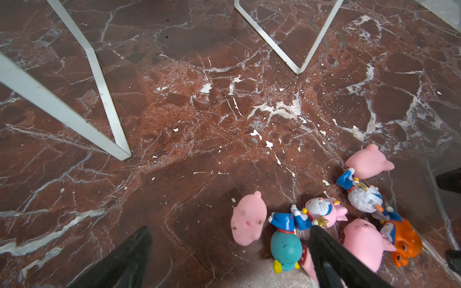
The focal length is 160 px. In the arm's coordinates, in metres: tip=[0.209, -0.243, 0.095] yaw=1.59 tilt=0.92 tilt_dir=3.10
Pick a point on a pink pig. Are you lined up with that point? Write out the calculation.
Pink pig: pixel (250, 211)
Going straight down, the gripper lands at: (222, 232)
Offset right in the picture ~ 0.025 m
Offset up in the picture ~ 0.017 m
Picture right, in the arm's axes = (cos(yaw), sin(yaw)) = (cos(1.59), sin(1.59)) = (-0.019, 1.000)
Picture up, in the arm's axes = (-sin(yaw), cos(yaw)) = (-1.000, -0.019)
Move = offset right * picture right + offset up * picture up = 0.025 * (-0.019, 1.000) + 0.017 * (-1.000, -0.019) = (-0.017, 0.025) m
Goal = tip + move = (0.209, -0.243) + (-0.017, 0.025) = (0.192, -0.218) m
Length of the move = sqrt((-0.017)**2 + 0.025**2) = 0.030 m
Lined up (within 0.02 m)? 0.030 >= 0.02, so no
